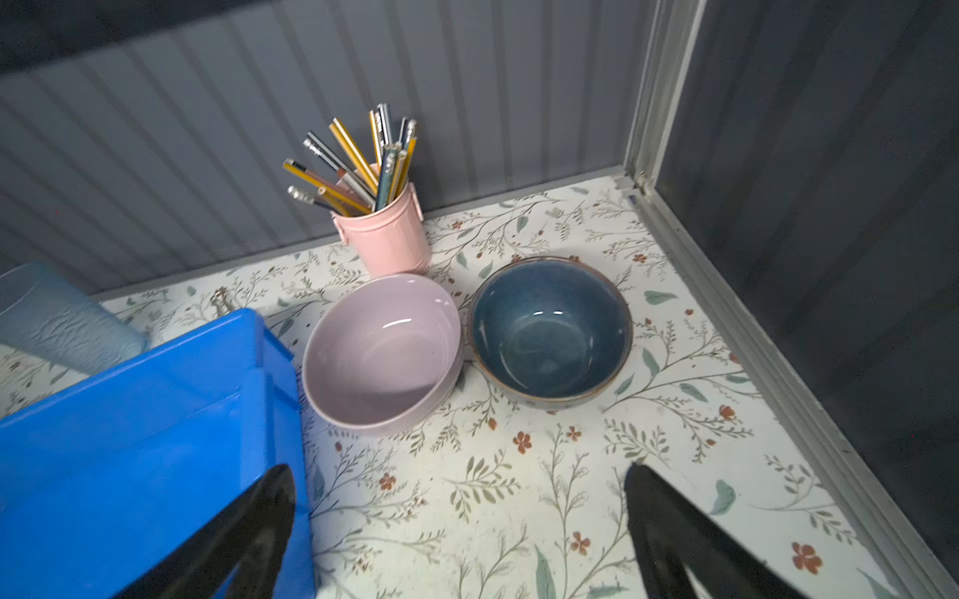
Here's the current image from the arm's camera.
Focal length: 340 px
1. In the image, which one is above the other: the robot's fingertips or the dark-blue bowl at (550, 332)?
The dark-blue bowl at (550, 332).
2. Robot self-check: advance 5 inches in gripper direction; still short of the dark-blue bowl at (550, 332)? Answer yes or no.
Yes.
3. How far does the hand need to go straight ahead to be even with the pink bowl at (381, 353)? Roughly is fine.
26 centimetres.
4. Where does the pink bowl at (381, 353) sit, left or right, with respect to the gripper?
Left.
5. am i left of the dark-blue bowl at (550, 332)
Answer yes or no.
Yes.
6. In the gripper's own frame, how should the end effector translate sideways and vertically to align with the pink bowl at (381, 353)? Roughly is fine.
Left: 9 centimetres, down: 15 centimetres.
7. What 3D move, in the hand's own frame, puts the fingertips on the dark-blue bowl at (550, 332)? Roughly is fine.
Right: 10 centimetres, down: 11 centimetres, forward: 24 centimetres.
